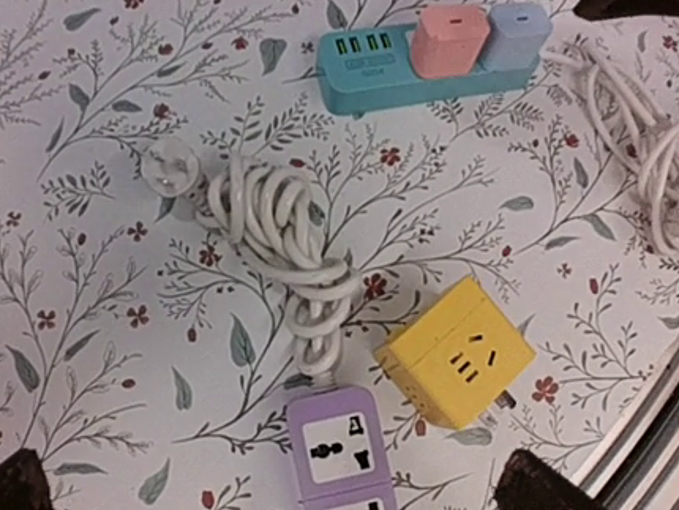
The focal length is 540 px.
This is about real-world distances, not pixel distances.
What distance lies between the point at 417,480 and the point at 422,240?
0.150m

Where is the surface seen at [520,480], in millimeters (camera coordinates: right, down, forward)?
(35, 43, 93)

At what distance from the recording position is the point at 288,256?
296 mm

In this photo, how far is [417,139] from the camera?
360 millimetres

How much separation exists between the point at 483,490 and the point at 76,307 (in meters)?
0.279

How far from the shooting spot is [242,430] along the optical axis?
30.3 cm

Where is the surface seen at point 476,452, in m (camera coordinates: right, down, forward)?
(0.086, 0.122, 0.313)

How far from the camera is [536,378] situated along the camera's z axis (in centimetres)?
32.8

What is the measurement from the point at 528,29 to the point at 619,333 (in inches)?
8.35

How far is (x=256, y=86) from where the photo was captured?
0.359 m

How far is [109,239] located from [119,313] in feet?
0.161

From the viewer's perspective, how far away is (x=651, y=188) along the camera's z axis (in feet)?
1.127

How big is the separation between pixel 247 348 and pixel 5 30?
325 millimetres

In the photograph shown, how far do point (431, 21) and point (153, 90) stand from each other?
0.196m

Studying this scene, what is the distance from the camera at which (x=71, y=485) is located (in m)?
0.282

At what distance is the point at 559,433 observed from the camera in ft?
1.050

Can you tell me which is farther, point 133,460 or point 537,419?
point 537,419

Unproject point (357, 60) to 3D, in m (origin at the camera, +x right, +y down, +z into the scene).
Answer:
(0.014, -0.126, 0.337)

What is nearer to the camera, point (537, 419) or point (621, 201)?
point (537, 419)

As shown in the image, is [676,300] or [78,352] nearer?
[78,352]

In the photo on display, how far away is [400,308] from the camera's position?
13.02 inches
